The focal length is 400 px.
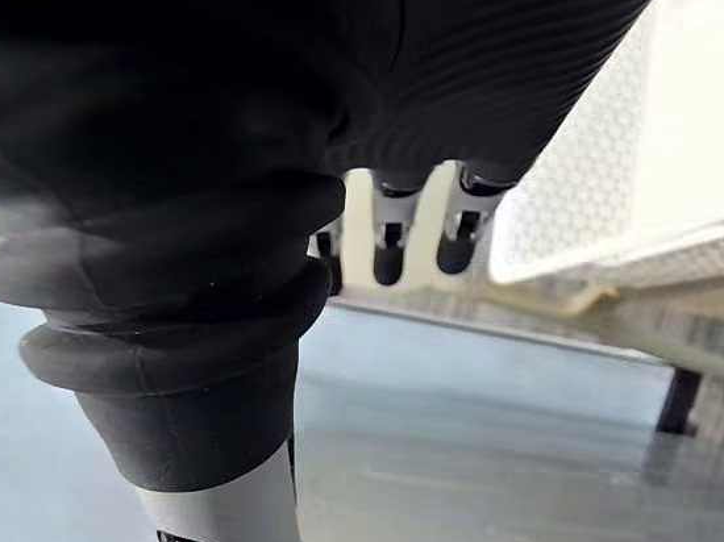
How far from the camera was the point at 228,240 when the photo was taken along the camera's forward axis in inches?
2.00

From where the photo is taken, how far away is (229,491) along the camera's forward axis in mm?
69

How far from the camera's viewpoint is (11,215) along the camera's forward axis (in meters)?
0.045

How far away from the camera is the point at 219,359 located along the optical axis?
5.6 cm

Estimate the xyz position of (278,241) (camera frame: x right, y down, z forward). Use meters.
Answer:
(-0.012, -0.004, 0.057)

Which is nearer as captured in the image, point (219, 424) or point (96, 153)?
point (96, 153)

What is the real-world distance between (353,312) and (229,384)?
608 mm

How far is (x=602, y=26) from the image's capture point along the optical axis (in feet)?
0.215

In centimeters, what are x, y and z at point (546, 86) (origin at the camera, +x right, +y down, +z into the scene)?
(3.3, -3.3, 7.7)

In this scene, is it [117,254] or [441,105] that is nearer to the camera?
[117,254]

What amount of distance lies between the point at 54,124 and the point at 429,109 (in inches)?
2.33

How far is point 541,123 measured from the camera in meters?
0.092

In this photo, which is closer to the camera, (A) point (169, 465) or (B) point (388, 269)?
(A) point (169, 465)

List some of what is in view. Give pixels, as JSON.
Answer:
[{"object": "basket", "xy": [636, 165]}]

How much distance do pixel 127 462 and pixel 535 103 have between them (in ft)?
0.330

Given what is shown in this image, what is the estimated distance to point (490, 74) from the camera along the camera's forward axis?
7.0cm

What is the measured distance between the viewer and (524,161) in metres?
0.110

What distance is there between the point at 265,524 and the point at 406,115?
8.5 centimetres
